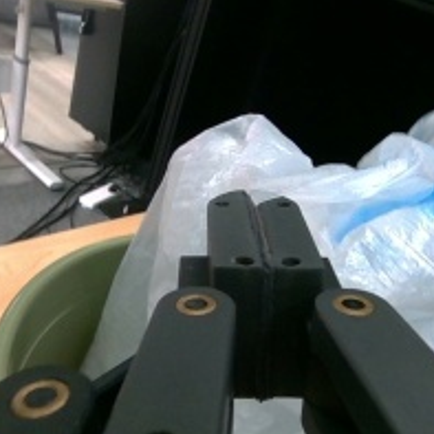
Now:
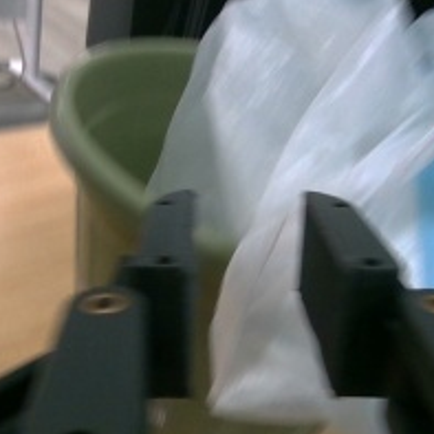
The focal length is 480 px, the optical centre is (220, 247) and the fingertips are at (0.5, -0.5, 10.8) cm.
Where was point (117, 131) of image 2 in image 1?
[64, 326]
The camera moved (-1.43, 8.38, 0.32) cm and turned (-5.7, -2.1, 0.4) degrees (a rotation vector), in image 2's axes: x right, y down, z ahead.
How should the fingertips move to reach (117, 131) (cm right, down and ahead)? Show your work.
Match in image 1: (64, 326)
Lens distortion: small
Corrected for the turn = (64, 326) rotated by (5.7, 2.1, -0.4) degrees = (85, 278)
Disparity in y = 278 - 131 = 147 px
Pixels from centre = 278 - 247 = 31 px
Depth = (focal length · move down - pixels from centre · move ahead) / disparity = (480 · 8.38 - 31 · 0.32) / 147 = (4022.4 - 9.92) / 147 = 4012.48 / 147 = 27.3 cm
Right of the camera = (x - centre x) · depth / focal length = (117 - 220) · 27.3 / 480 = -5.9 cm
Down from the camera = (y - centre y) · depth / focal length = (131 - 247) · 27.3 / 480 = -6.6 cm
Offset = (right, down, depth) - fingertips = (-5.9, -6.6, 27.3) - (0.5, -0.5, 10.8) = (-6.4, -6.1, 16.5) cm
Would the fingertips close on that exact spot? no
